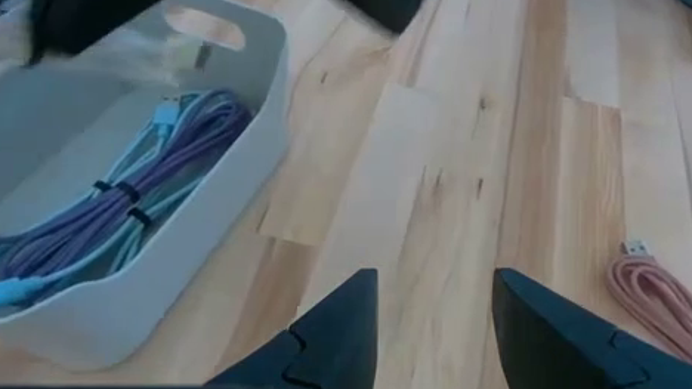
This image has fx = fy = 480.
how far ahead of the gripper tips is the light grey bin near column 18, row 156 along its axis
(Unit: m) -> About 0.173 m.
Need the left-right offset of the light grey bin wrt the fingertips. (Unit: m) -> Left: 0.231 m.
